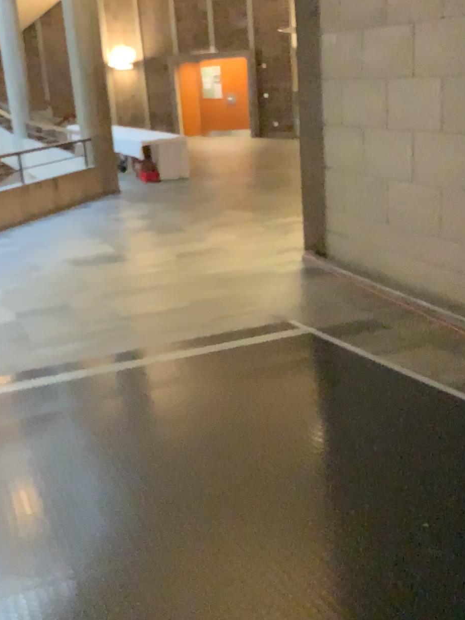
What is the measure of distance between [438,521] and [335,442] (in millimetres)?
861

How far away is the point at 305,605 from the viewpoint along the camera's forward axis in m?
2.49

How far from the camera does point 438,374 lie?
178 inches

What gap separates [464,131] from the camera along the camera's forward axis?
15.4ft

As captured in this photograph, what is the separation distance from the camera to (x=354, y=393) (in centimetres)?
432

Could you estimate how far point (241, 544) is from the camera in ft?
9.47

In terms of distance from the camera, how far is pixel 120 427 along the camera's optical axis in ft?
13.6

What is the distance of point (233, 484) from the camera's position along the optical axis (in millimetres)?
3358

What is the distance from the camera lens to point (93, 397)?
15.2 feet

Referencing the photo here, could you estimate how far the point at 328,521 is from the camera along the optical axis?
2.99m

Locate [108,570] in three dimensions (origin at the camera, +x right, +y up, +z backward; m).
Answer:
(-0.43, -0.91, -2.80)

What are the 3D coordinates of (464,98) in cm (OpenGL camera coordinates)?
(131, 120, -463)

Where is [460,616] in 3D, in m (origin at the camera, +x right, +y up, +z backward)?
(0.67, -0.90, -2.34)
